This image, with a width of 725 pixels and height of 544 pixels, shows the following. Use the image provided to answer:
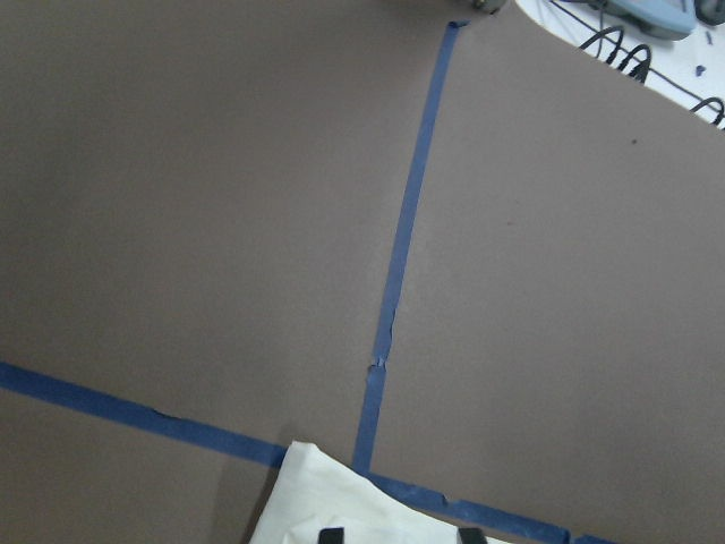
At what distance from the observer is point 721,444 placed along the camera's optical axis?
1.173ft

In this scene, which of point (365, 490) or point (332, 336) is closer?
point (365, 490)

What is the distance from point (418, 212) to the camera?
0.336 meters

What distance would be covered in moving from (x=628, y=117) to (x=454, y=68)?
0.176 meters

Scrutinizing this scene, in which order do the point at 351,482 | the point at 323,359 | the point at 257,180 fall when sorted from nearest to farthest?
1. the point at 351,482
2. the point at 323,359
3. the point at 257,180

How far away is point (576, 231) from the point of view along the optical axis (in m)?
0.384

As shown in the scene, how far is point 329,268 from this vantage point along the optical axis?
296 mm

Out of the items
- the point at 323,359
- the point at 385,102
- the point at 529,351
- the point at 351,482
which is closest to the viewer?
the point at 351,482

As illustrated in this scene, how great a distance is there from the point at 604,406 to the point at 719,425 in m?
0.103

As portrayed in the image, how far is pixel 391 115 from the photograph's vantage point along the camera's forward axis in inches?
14.14

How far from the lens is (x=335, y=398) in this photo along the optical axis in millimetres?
269

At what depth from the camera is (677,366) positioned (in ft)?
1.214

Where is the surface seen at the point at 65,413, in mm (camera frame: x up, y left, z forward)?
(-58, 126, 223)

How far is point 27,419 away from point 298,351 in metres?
0.120

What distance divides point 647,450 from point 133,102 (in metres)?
0.371

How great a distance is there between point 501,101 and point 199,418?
0.317 metres

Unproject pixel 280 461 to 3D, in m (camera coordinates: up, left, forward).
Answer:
(-0.088, 0.039, 0.247)

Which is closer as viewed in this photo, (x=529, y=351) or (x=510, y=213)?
(x=529, y=351)

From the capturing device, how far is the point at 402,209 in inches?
13.06

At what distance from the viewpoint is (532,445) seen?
0.990ft

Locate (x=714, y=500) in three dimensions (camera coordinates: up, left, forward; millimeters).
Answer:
(-145, -226, 337)

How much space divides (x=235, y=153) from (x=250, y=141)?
1.4cm
